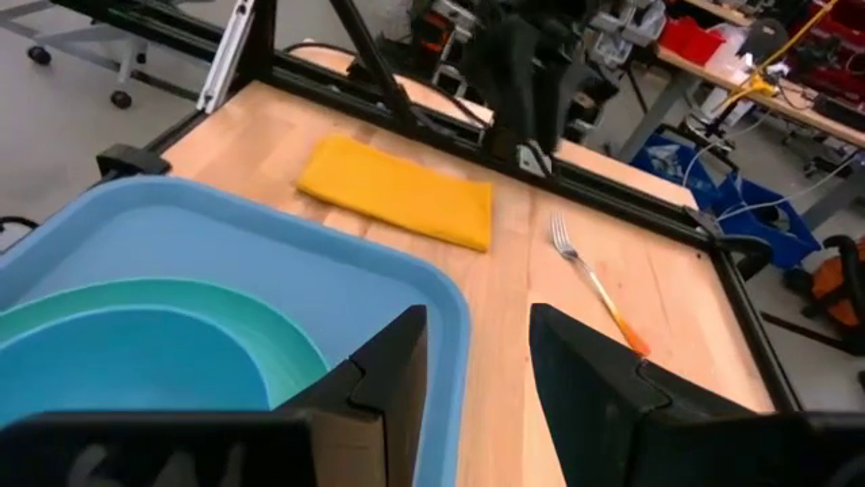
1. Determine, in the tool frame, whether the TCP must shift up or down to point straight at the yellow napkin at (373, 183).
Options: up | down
down
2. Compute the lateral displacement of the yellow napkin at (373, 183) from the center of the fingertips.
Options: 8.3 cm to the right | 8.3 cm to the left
8.3 cm to the left
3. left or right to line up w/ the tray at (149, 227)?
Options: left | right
left
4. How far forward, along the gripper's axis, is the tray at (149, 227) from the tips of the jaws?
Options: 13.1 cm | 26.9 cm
26.9 cm
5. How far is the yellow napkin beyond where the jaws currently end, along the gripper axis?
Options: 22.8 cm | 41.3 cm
41.3 cm
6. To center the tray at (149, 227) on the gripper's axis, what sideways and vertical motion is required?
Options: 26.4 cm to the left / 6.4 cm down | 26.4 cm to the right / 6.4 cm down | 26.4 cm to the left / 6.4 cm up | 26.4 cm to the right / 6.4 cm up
26.4 cm to the left / 6.4 cm down
